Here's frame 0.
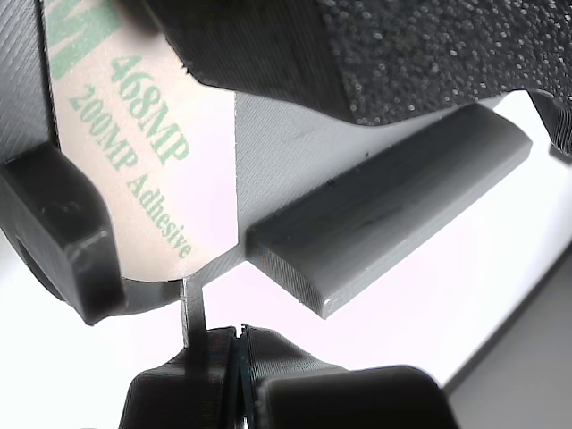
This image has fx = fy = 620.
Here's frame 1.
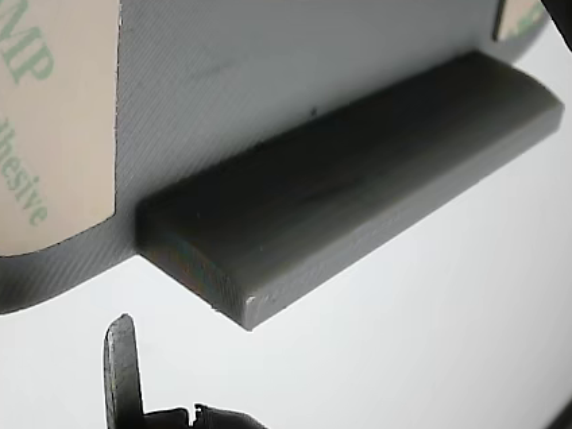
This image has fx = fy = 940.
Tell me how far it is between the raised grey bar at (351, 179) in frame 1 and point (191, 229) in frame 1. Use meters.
Best guess: 0.027 metres.
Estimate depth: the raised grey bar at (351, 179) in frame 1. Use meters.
I'd say 0.136 metres.
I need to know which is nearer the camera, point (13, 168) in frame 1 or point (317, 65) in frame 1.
Point (13, 168) in frame 1 is nearer.
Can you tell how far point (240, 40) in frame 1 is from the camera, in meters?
Point (240, 40) in frame 1 sits about 0.125 metres away.
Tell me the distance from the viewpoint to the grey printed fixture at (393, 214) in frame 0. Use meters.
0.128 metres from the camera.
